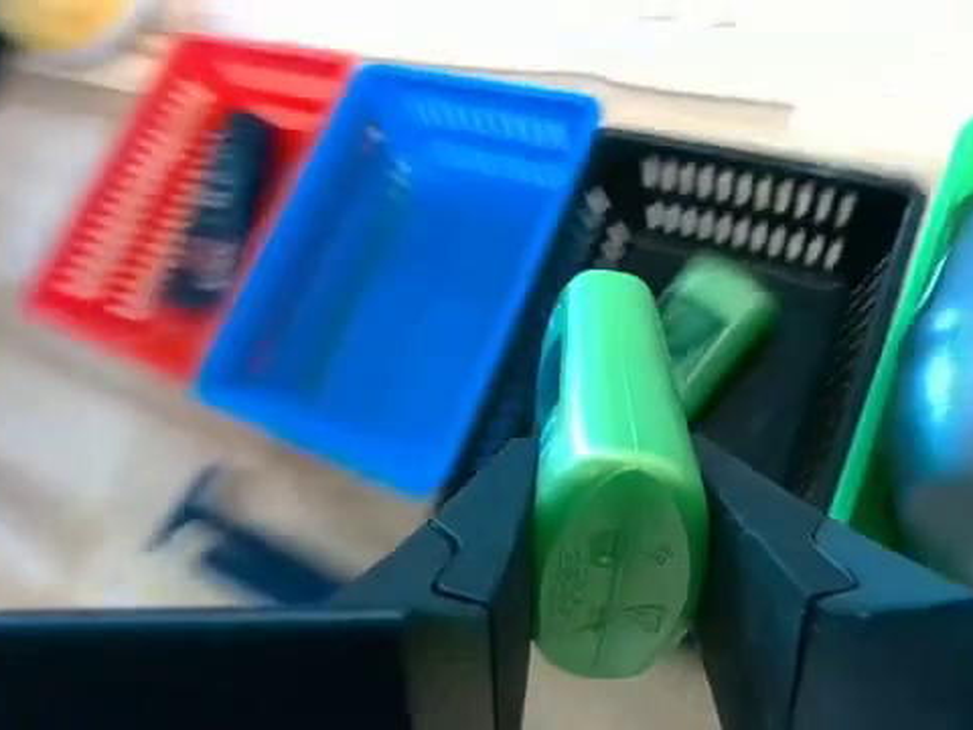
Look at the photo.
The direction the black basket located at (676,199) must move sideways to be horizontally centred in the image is left.
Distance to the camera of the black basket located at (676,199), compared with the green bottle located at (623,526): farther.
